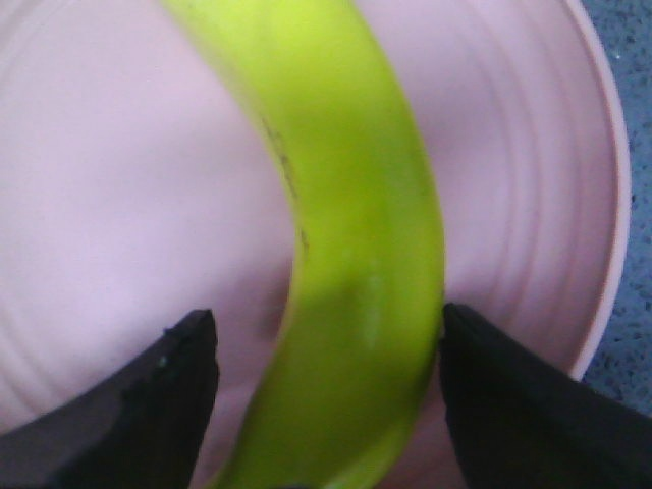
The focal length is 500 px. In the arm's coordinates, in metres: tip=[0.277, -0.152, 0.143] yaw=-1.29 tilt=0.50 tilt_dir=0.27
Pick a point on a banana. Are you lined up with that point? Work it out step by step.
Banana: pixel (333, 408)
Going straight down, the gripper lands at: (324, 367)
Offset right in the image: about 0.001 m
Offset up in the image: about -0.008 m
Image right, in the arm's axes = (cos(yaw), sin(yaw)) = (cos(-1.29), sin(-1.29)) = (0.277, -0.961)
Image up, in the arm's axes = (-sin(yaw), cos(yaw)) = (0.961, 0.277)
Move = offset right * image right + offset up * image up = 0.001 * (0.277, -0.961) + (-0.008) * (0.961, 0.277) = (-0.007, -0.003) m
Goal = tip + move = (0.277, -0.152) + (-0.007, -0.003) = (0.270, -0.155) m
Distance to move = sqrt((-0.007)^2 + (-0.003)^2) = 0.008 m
Lined up (within 0.02 m)? 0.008 < 0.02, so yes
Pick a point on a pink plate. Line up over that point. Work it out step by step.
Pink plate: pixel (144, 211)
Going straight down, the gripper lands at: (324, 367)
Offset right in the image: about -0.053 m
Offset up in the image: about 0.038 m
Image right, in the arm's axes = (cos(yaw), sin(yaw)) = (cos(-1.29), sin(-1.29)) = (0.277, -0.961)
Image up, in the arm's axes = (-sin(yaw), cos(yaw)) = (0.961, 0.277)
Move = offset right * image right + offset up * image up = -0.053 * (0.277, -0.961) + 0.038 * (0.961, 0.277) = (0.022, 0.061) m
Goal = tip + move = (0.277, -0.152) + (0.022, 0.061) = (0.299, -0.091) m
Distance to move = sqrt(0.022^2 + 0.061^2) = 0.065 m
Lined up to begin with (within 0.02 m)? 0.065 >= 0.02, so no
